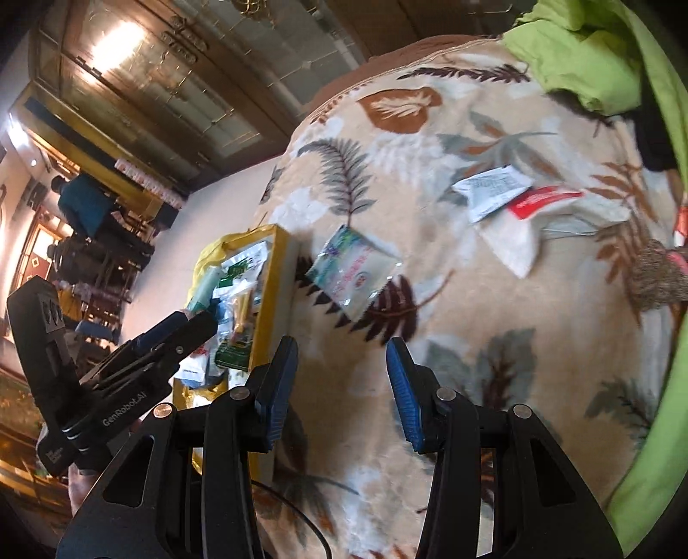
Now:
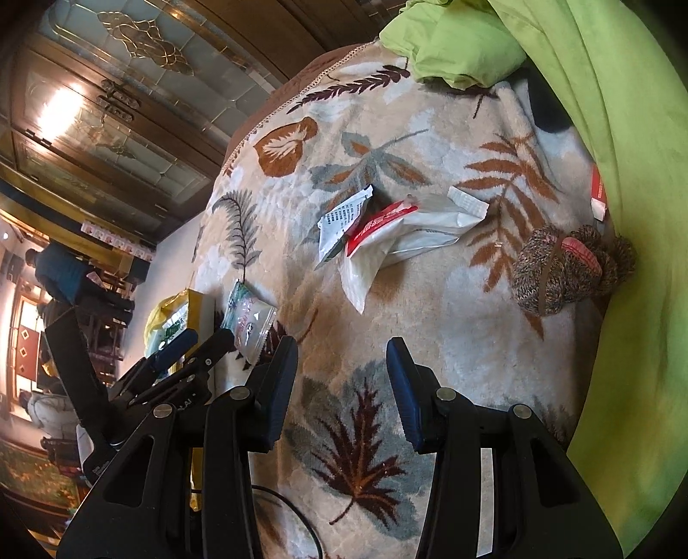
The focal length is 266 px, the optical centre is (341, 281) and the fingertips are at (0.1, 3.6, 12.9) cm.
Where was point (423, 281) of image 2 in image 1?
[561, 263]
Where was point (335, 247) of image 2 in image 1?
[493, 210]
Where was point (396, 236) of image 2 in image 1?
[555, 214]
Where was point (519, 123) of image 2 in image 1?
[633, 154]
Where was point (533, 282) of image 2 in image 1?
[652, 278]
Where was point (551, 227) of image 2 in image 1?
[659, 241]
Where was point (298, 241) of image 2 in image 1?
[433, 198]
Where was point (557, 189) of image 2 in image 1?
[656, 215]
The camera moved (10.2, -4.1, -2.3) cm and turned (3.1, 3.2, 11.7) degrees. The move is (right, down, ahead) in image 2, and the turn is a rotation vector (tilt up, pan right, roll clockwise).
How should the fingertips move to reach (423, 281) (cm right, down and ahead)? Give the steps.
In image 1: (561, 263)
Lens distortion: too large to triangulate
Estimated depth ~ 19.5 cm
Right of the camera ~ 6.2 cm
Down from the camera ~ 0.1 cm
Offset = (right, down, depth) - fingertips = (6.2, 0.1, 19.5) - (0.1, 3.6, 12.9) = (6.1, -3.5, 6.6) cm
Between the fingers? no
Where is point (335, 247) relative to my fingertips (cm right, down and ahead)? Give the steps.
In image 1: (493, 210)
Lens distortion: too large to triangulate
Estimated depth ~ 21.4 cm
Right of the camera = (x - centre x) * depth / focal length = (335 - 341) * 21.4 / 266 = -0.5 cm
Down from the camera = (y - centre y) * depth / focal length = (247 - 281) * 21.4 / 266 = -2.7 cm
Offset = (right, down, depth) - fingertips = (-0.5, -2.7, 21.4) - (0.1, 3.6, 12.9) = (-0.6, -6.3, 8.5) cm
Between the fingers? no
